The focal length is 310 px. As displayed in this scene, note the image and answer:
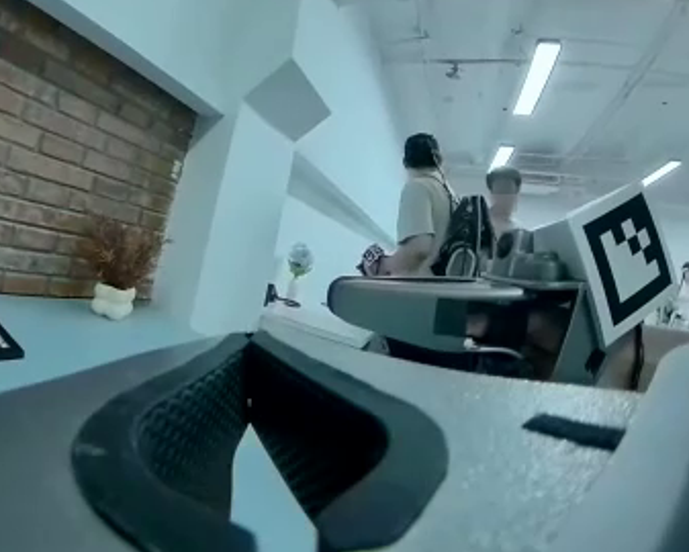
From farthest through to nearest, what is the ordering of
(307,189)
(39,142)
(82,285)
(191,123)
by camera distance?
(307,189), (191,123), (82,285), (39,142)

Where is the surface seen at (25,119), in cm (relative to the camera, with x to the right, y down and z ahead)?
(-68.2, -30.5, 37.4)

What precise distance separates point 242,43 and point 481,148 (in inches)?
187.01

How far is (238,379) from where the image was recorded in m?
0.10

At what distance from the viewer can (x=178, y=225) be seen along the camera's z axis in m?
0.88

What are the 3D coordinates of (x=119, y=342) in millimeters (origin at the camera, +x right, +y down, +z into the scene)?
(-454, 170, 555)

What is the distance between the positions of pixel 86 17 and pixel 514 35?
3.29 meters

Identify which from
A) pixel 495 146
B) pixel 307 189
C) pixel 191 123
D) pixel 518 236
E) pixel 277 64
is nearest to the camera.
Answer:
pixel 518 236

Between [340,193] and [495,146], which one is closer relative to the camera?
[340,193]

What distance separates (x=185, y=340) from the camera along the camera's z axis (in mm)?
723

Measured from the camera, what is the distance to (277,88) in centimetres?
88.1

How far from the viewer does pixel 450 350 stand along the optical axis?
169mm

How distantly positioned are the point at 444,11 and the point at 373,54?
2.400 feet

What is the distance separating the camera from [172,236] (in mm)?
883

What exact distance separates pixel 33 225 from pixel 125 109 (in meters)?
0.41

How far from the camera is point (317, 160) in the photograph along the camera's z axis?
157.7cm

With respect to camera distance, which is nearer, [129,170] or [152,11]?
[152,11]

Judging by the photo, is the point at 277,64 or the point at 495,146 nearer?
the point at 277,64

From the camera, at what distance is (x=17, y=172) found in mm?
401

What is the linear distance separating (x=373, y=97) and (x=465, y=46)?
41.97 inches

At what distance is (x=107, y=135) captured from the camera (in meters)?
0.59

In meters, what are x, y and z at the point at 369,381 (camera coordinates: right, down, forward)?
(0.007, 0.026, 0.082)

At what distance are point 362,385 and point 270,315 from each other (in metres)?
1.30
